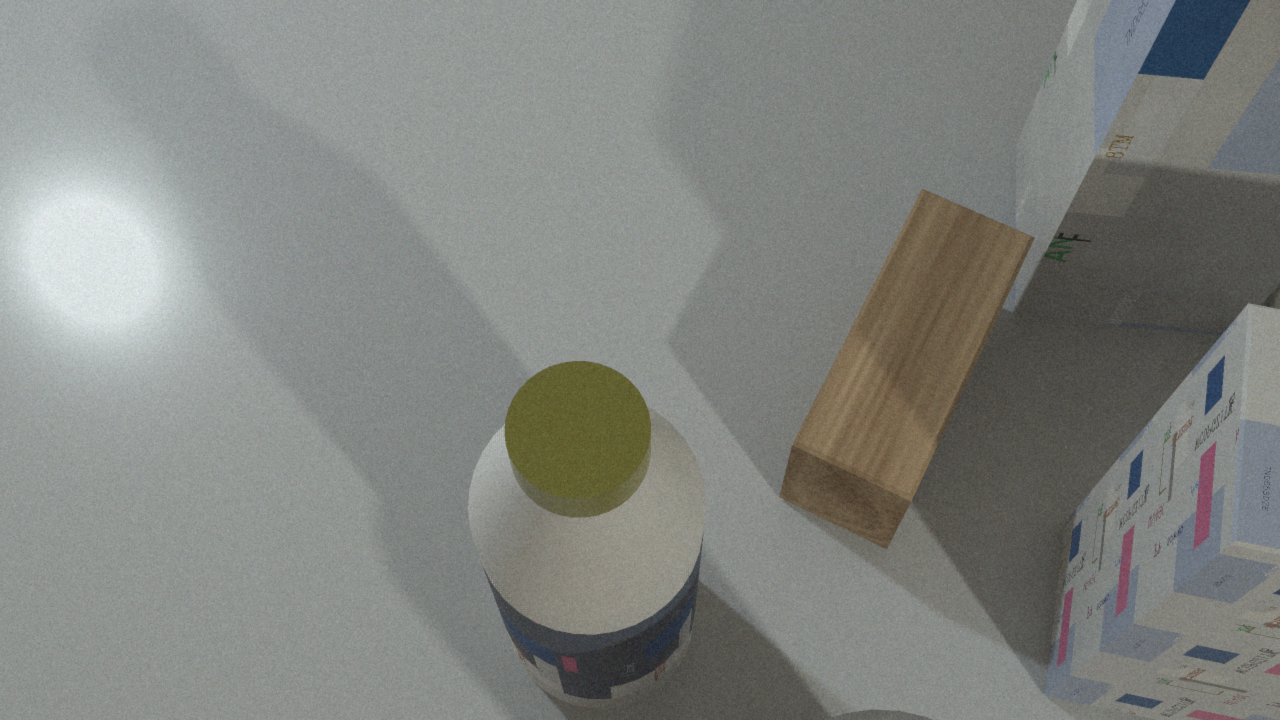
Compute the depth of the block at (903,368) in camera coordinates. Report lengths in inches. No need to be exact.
17
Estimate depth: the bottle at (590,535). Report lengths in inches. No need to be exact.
13
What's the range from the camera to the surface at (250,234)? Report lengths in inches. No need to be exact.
20
